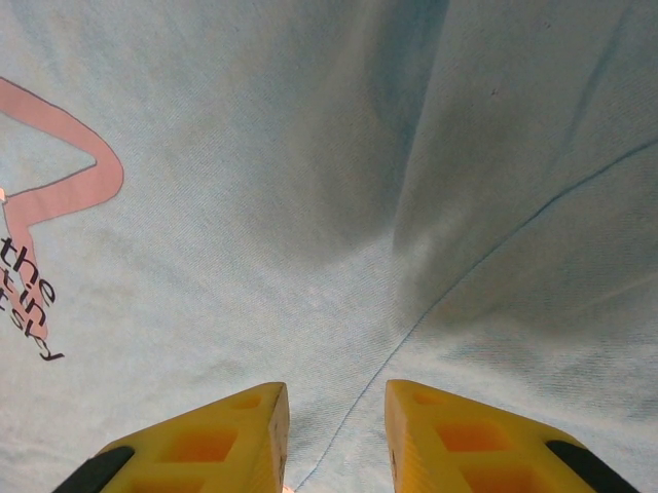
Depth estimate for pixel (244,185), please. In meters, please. 0.117
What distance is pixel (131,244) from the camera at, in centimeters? 14.9
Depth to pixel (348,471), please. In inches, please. 6.0
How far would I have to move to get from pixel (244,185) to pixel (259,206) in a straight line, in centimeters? 0.8
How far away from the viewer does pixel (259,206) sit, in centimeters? 11.8
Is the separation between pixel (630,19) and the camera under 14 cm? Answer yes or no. Yes
